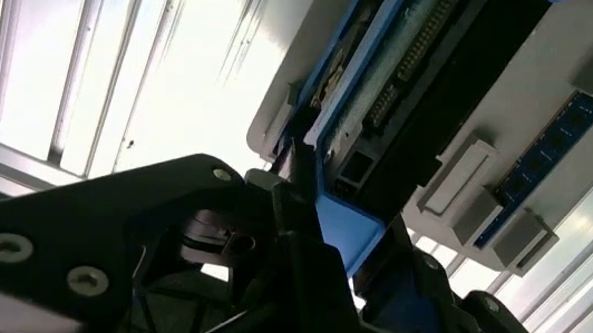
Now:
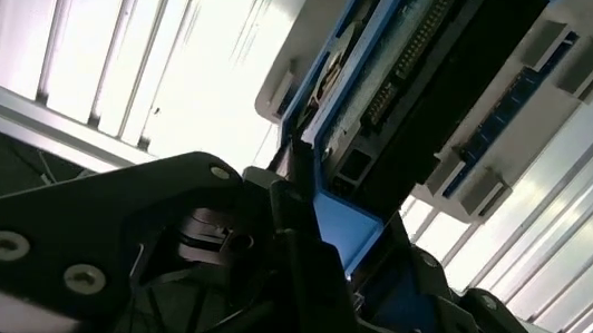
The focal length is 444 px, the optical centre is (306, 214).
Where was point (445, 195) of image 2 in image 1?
[477, 245]
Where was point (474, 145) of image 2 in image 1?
[512, 184]
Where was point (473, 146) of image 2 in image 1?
[511, 186]
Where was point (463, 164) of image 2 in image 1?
[500, 208]
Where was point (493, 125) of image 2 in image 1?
[536, 161]
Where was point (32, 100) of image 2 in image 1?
out of view
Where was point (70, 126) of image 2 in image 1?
[28, 163]
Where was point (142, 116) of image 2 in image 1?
[112, 150]
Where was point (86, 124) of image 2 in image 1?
[45, 160]
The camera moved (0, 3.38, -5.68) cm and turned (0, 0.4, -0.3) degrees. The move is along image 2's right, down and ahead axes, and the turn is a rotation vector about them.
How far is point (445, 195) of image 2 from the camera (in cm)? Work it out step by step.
Match in image 1: (477, 245)
Lens distortion: small
With the camera's turn undone = (477, 245) rotated by (0, -0.4, 0.3) degrees = (473, 246)
Shift in y = 246 - 195 = 51 px
Pixels from centre = 246 - 214 = 32 px
Depth = (focal length * move down - pixels from centre * move ahead) / shift = (444 * 3.38 - 32 * (-5.68)) / 51 = (1500.72 - (-181.76)) / 51 = 1682.48 / 51 = 33.0 cm
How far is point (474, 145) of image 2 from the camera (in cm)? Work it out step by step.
Match in image 1: (512, 184)
Lens distortion: small
With the camera's turn undone = (512, 184) rotated by (0, -0.4, 0.3) degrees = (508, 185)
Shift in y = 185 - 145 = 40 px
Pixels from centre = 185 - 214 = -29 px
Depth = (focal length * move down - pixels from centre * move ahead) / shift = (444 * 3.38 - (-29) * (-5.68)) / 40 = (1500.72 - 164.72) / 40 = 1336 / 40 = 33.4 cm
